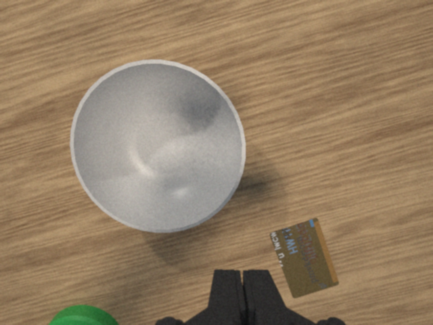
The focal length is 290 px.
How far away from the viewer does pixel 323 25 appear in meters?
0.268

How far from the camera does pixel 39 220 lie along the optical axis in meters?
0.316

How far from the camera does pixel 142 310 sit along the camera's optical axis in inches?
13.41

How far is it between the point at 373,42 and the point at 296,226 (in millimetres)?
192

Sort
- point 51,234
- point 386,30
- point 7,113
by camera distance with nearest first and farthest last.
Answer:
point 386,30 → point 7,113 → point 51,234

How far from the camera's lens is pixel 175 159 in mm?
295

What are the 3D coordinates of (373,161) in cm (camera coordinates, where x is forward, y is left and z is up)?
(29.7, -15.8, 0.0)

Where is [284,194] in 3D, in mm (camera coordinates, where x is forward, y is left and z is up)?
(306, -70, -33)

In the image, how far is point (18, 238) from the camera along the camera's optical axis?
0.322 m

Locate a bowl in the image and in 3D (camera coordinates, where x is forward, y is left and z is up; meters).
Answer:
[157,145], at (0.292, 0.058, 0.016)

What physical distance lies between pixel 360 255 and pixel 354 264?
0.012 m

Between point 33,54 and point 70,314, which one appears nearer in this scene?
point 33,54

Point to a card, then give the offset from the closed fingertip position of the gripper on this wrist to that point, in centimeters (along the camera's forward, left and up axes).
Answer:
(305, 258), offset (21.0, -8.7, -5.8)

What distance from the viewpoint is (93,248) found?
0.323 meters

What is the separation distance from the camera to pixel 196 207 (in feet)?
0.917

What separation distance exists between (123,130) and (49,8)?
0.127 meters

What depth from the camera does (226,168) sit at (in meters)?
0.274

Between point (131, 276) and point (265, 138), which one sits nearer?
point (265, 138)

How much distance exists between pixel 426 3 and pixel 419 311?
0.323m
